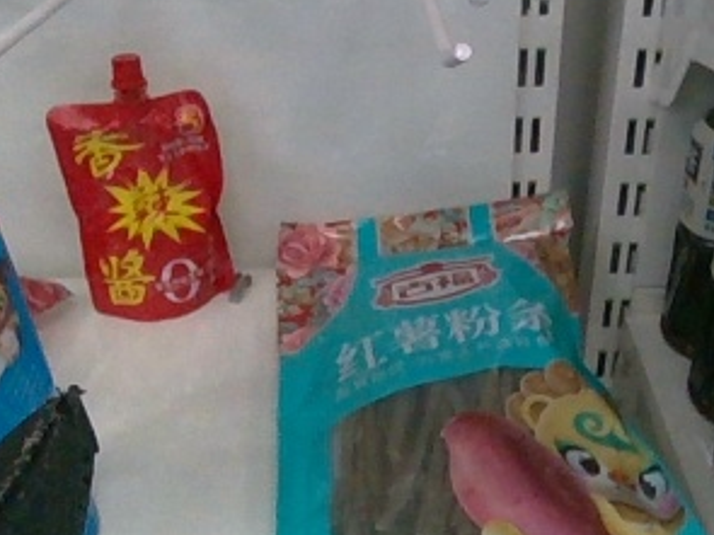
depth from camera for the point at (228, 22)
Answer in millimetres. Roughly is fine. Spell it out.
Six hundred six millimetres.
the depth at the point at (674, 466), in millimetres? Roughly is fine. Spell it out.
Six hundred fifteen millimetres.
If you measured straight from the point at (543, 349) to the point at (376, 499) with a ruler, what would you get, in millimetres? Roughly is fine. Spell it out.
One hundred twenty-six millimetres.
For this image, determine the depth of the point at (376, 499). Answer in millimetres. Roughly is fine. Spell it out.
Four hundred sixty-nine millimetres.
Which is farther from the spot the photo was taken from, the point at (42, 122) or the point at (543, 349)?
The point at (42, 122).
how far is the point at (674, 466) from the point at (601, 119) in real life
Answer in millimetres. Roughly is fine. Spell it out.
Two hundred thirty-nine millimetres.
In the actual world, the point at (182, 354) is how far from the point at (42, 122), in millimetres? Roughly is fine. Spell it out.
One hundred seventy-eight millimetres.
